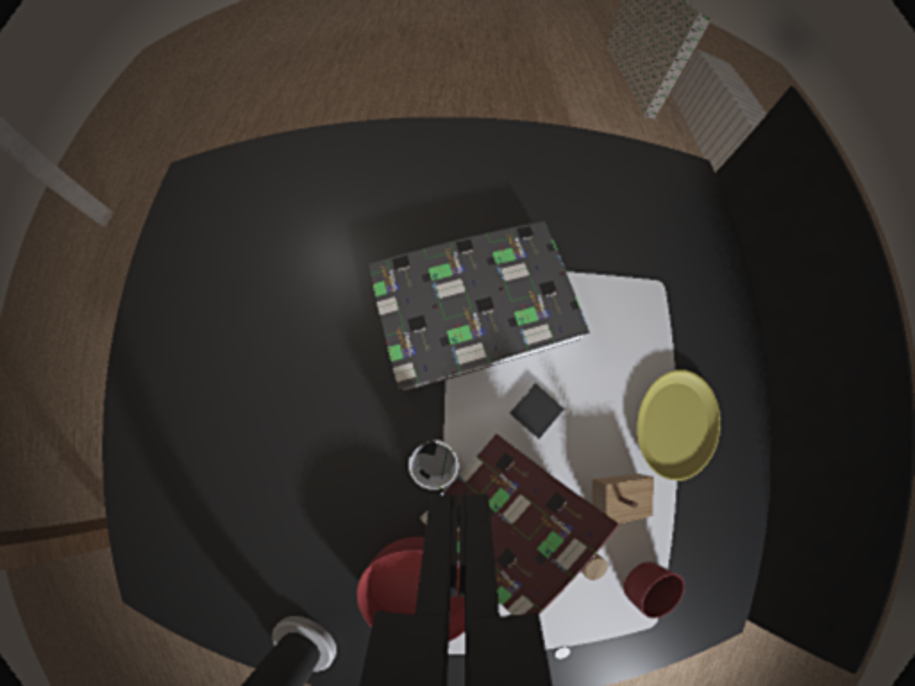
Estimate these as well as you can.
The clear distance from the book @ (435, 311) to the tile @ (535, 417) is 3.5 centimeters.
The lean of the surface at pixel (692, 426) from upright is 90°.
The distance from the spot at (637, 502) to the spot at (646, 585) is 13.3 centimeters.
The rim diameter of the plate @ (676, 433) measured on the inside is 14.4 centimeters.
